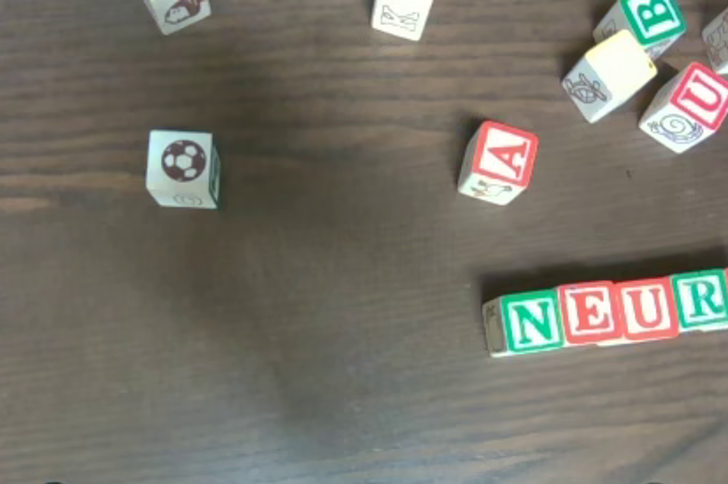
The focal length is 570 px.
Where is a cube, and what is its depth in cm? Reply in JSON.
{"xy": [614, 69], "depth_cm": 29.8}
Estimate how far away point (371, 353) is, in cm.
30.6
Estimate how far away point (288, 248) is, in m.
0.309
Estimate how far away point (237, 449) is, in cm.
29.5
